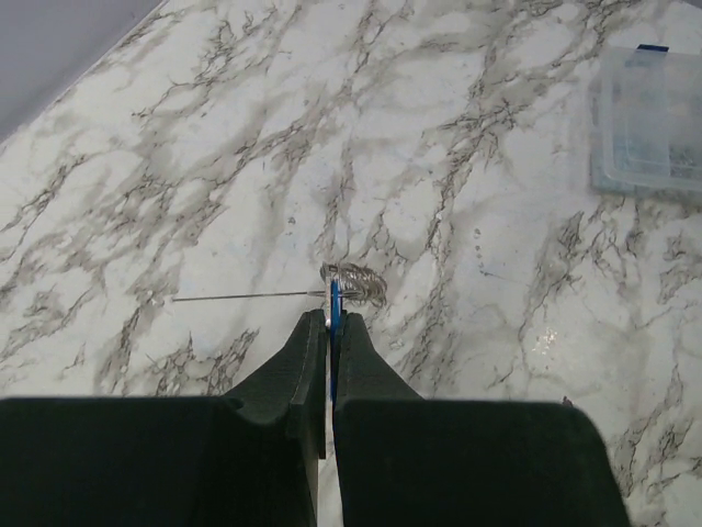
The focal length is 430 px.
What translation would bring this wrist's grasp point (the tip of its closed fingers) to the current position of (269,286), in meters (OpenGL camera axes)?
(-0.067, 0.004, -0.224)

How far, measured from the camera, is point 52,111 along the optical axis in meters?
0.438

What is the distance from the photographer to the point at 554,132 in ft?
1.366

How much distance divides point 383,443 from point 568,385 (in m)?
0.363

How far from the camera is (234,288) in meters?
0.373

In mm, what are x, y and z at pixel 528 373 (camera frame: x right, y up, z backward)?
(140, -85, -345)

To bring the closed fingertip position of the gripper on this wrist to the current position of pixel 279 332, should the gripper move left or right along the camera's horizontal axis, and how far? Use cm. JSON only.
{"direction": "left", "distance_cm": 5.6}

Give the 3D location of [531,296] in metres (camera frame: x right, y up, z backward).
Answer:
(0.151, -0.024, -0.365)

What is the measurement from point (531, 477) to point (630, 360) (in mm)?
386

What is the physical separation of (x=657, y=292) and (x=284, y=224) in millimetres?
330

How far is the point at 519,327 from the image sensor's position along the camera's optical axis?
0.357 metres

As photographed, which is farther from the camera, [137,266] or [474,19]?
[474,19]

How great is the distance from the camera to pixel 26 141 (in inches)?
16.80

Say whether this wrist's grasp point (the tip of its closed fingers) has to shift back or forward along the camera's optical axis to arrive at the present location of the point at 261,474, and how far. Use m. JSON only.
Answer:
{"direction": "back", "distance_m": 0.099}

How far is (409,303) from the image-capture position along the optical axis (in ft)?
1.199

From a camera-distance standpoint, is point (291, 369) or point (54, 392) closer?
point (291, 369)

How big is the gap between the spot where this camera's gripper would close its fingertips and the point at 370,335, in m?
0.213

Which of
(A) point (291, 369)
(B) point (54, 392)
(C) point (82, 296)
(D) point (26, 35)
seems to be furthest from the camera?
(D) point (26, 35)

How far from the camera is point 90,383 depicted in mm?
350

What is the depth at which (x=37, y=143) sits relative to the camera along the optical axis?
426 millimetres

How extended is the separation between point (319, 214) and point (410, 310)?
0.119 meters

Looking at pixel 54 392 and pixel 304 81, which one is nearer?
pixel 54 392

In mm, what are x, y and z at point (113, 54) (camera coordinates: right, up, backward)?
(-261, 232, -460)

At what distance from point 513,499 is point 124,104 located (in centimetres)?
51.2

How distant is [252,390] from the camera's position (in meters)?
0.080

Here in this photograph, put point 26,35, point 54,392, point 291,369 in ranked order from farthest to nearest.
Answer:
point 26,35 → point 54,392 → point 291,369

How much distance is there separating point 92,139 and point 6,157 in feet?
0.281
